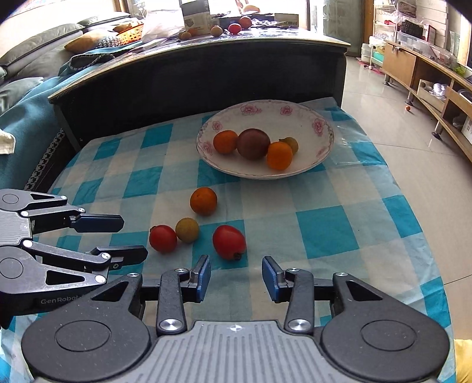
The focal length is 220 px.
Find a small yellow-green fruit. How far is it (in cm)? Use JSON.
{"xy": [187, 230], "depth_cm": 21.7}
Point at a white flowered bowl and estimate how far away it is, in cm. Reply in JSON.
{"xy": [324, 127], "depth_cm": 27.2}
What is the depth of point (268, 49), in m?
0.282
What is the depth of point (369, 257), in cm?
18.5
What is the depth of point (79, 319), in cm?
4.8
